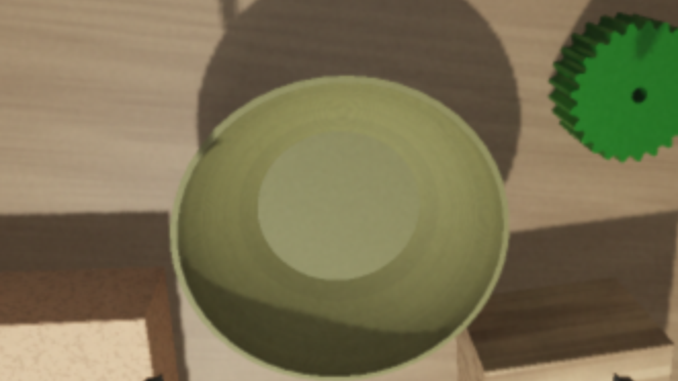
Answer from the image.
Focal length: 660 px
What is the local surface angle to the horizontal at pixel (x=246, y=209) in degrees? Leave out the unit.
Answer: 38
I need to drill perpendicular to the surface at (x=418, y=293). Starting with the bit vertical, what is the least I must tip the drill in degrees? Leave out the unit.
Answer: 46
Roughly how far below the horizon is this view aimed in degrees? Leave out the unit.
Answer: 68
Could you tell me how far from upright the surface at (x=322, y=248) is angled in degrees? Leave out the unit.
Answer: 90
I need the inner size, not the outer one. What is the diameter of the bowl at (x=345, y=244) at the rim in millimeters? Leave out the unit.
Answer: 102
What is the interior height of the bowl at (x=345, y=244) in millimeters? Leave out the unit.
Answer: 28
